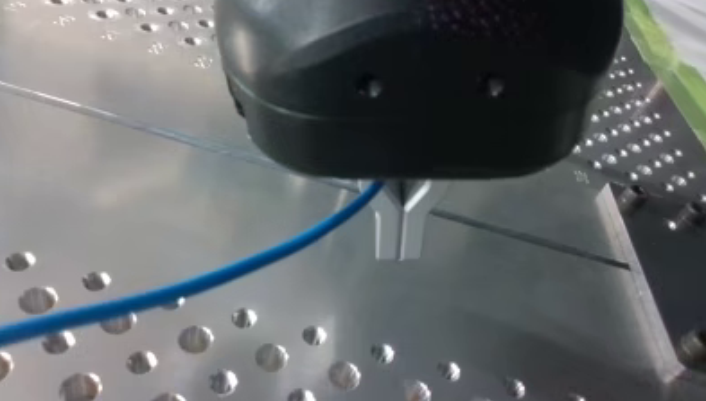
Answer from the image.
1. Tell me how much more distant the point at column 685, row 18 is than the point at column 335, row 265.
Options: 83.6 centimetres | 383.8 centimetres | 179.1 centimetres | 39.0 centimetres
39.0 centimetres
2. Compute the depth of the point at column 20, row 310 in camera coordinates.
Options: 22.4 centimetres | 13.5 centimetres | 8.1 centimetres | 4.9 centimetres
13.5 centimetres
3. Is the camera closer to the point at column 635, row 331 than to the point at column 229, row 349?
Options: No | Yes
No
4. Please compare the point at column 534, row 328 and the point at column 97, row 71 and say which is nearer to the camera.
Options: the point at column 97, row 71 | the point at column 534, row 328
the point at column 534, row 328
5. What is the distance between the point at column 229, row 349 and the point at column 534, row 328, measured point to point?
Options: 6.8 centimetres | 9.8 centimetres | 14.3 centimetres | 20.8 centimetres
9.8 centimetres
6. What distance is there between the point at column 335, row 265 and the point at column 97, row 71?
Options: 8.7 centimetres | 6.1 centimetres | 4.2 centimetres | 12.5 centimetres
12.5 centimetres
